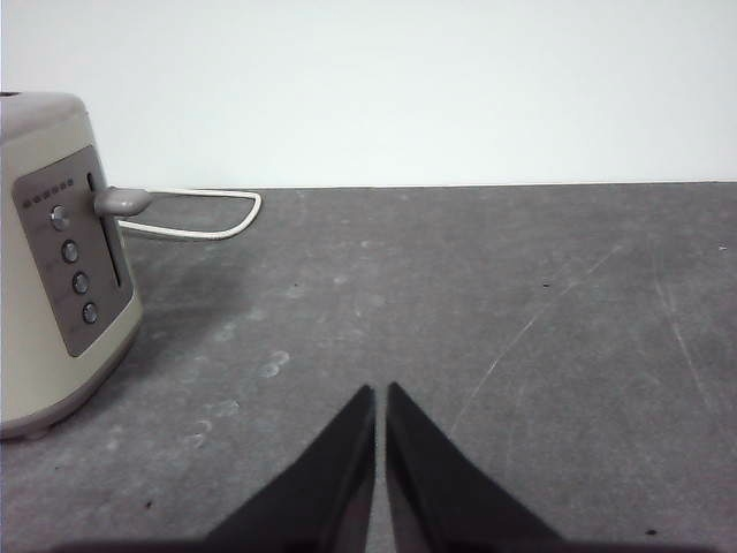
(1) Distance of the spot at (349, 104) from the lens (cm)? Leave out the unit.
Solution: 67.7
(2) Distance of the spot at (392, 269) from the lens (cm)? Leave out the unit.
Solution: 50.5
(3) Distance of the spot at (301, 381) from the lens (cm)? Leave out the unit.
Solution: 35.5
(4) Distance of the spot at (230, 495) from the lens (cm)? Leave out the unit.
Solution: 27.3
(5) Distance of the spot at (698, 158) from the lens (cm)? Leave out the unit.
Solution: 69.8
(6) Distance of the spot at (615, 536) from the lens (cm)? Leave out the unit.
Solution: 24.7
